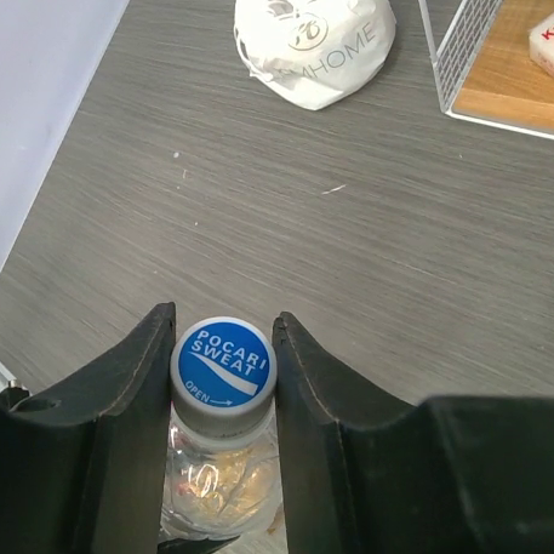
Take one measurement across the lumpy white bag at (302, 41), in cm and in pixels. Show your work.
Physical size ≈ 13.9 cm
Edge pixels: (236, 41), (392, 41)
Apparent size = 392 - 236 = 156 px
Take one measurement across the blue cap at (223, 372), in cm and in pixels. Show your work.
Physical size ≈ 3.2 cm
Edge pixels: (223, 317), (223, 437)
Apparent size = 437 - 317 = 120 px
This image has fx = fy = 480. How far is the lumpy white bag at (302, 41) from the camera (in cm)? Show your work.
Distance = focal length × physical size / apparent size = 480 × 13.9 / 156 = 42.8 cm
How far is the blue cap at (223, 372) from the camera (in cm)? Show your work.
Distance = focal length × physical size / apparent size = 480 × 3.2 / 120 = 12.8 cm
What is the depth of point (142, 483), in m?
0.09
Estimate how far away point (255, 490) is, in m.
0.16
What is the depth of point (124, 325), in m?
0.55
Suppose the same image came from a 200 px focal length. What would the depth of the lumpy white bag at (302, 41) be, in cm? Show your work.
Distance = focal length × physical size / apparent size = 200 × 13.9 / 156 = 17.8 cm
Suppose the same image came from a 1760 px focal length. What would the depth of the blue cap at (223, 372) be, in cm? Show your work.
Distance = focal length × physical size / apparent size = 1760 × 3.2 / 120 = 46.9 cm
